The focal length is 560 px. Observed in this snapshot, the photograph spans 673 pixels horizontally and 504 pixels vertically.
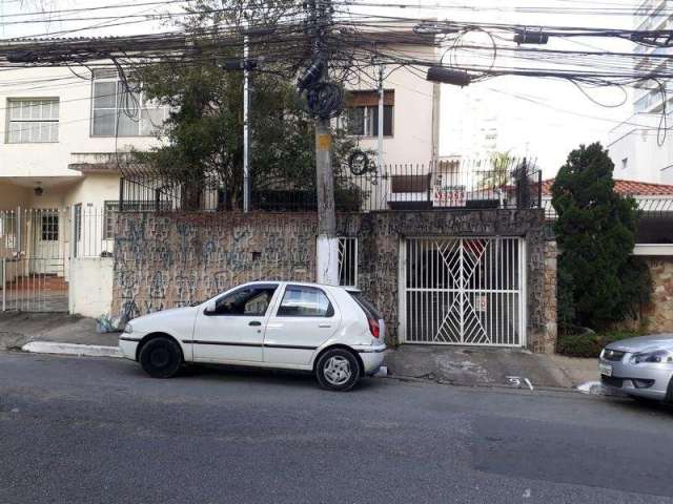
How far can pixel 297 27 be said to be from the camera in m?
10.3

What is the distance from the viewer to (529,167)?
11289mm

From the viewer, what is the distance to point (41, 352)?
1020 centimetres

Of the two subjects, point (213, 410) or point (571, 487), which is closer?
point (571, 487)

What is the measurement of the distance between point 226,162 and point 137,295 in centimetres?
338

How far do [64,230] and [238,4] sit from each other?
8928 millimetres

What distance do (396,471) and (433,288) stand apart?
267 inches

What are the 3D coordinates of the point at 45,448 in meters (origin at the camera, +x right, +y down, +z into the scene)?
(-2.48, 1.68, 4.81)

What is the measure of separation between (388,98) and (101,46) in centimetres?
843

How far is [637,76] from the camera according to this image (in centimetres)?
974

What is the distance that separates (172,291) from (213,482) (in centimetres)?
790

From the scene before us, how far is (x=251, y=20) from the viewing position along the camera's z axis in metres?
11.9

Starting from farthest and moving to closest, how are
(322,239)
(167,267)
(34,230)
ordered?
(34,230) → (167,267) → (322,239)

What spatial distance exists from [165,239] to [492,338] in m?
6.91

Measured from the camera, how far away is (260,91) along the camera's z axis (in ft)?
38.9

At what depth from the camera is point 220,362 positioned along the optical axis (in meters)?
7.77

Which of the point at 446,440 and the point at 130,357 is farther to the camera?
the point at 130,357

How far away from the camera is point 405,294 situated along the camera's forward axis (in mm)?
11117

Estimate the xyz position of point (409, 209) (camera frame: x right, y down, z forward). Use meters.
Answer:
(1.53, -0.89, 11.81)

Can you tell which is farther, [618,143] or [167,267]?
[618,143]

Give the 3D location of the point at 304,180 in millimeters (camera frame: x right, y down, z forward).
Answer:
(-680, -1528, 11953)

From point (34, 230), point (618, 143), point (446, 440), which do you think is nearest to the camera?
point (446, 440)

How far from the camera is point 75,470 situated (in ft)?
14.3
